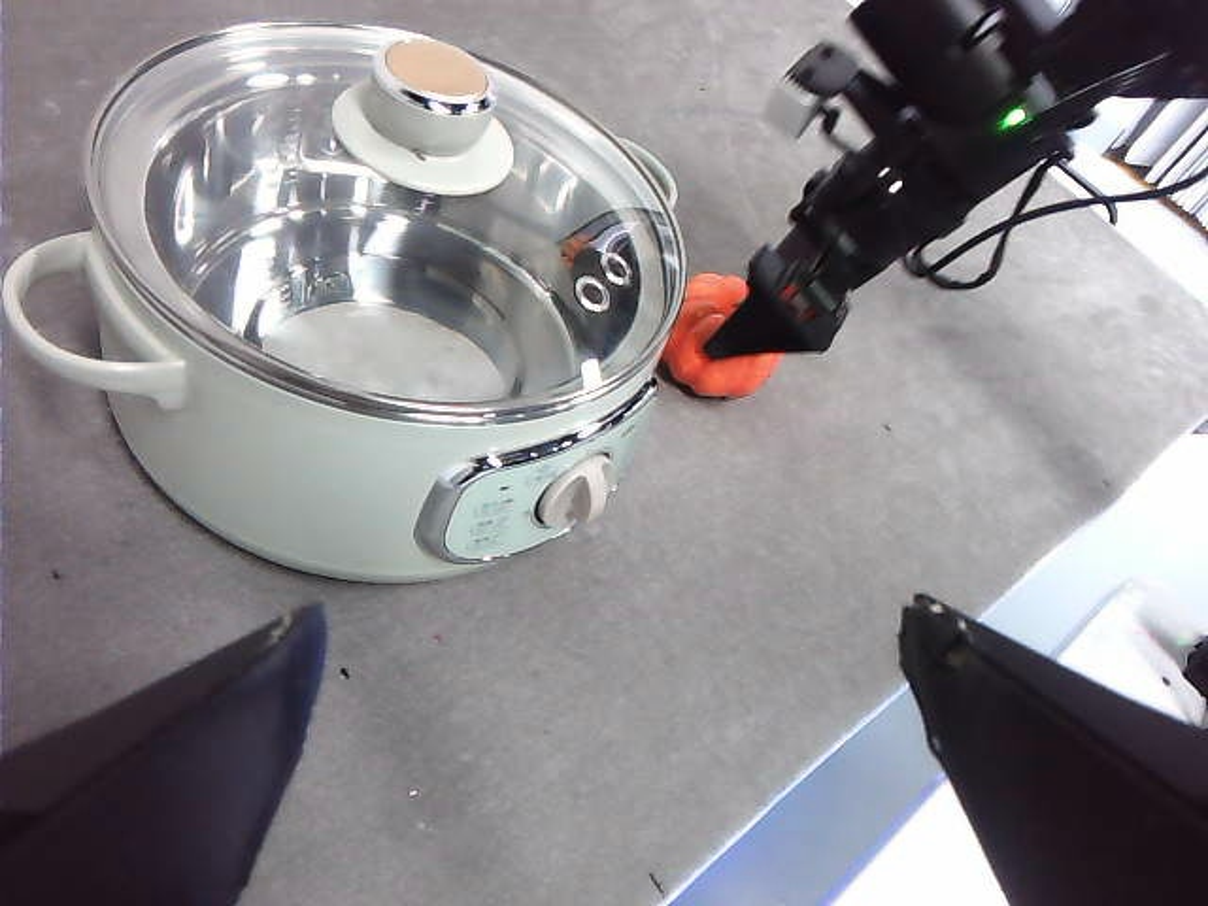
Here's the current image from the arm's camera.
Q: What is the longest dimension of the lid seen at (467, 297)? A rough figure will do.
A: 0.24 m
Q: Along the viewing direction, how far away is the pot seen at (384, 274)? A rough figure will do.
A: 0.48 m
